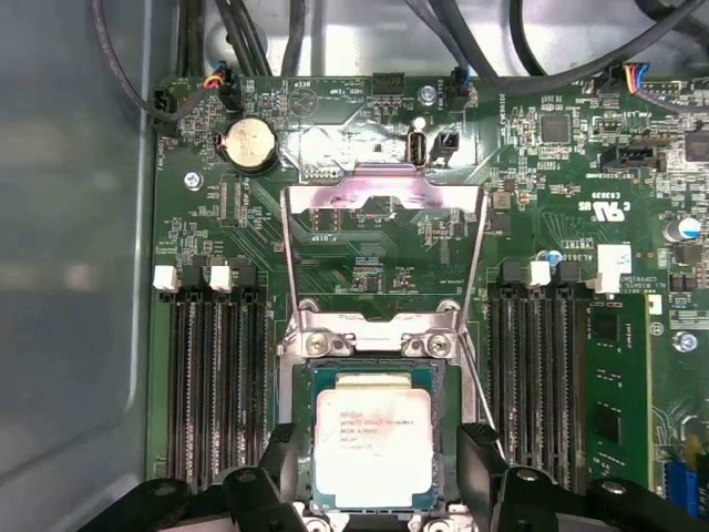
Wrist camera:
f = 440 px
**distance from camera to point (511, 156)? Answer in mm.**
Close to 177 mm.

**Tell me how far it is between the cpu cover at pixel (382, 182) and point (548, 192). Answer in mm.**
I'd say 67 mm.

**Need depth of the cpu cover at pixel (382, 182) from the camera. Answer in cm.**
I'd estimate 17.4 cm.

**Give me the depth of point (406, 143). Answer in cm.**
That's 16.9 cm.

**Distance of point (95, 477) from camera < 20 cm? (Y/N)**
Y

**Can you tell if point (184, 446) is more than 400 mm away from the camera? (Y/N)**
N

